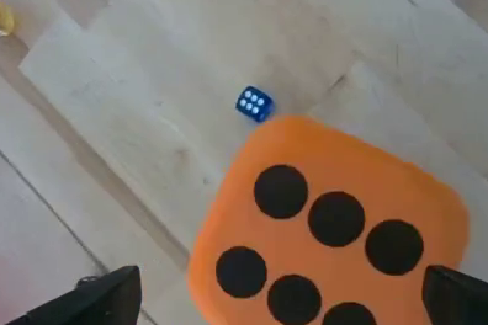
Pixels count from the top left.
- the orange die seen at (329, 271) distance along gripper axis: 0.5 inches.
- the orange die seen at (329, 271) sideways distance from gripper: Right: 0.6 inches.
